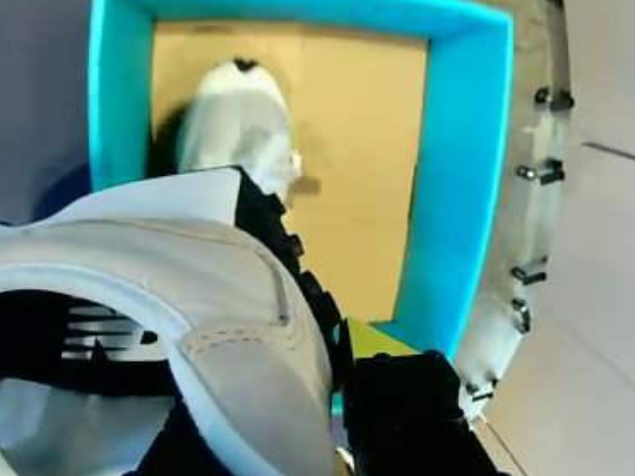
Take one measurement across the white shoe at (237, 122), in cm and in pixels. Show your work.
Physical span ≈ 8.7 cm
Opposite edges: (189, 109), (290, 137)
Apparent span = √((290 − 189)² + (137 − 109)²) = 105 px
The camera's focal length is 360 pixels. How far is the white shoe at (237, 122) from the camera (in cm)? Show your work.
Distance = focal length × physical span / apparent span = 360 × 8.7 / 105 = 29.8 cm
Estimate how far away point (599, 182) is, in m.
1.094
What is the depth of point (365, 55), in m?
0.351
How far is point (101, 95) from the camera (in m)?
0.196
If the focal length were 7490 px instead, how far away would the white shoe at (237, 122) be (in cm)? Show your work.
Distance = focal length × physical span / apparent span = 7490 × 8.7 / 105 = 620.6 cm
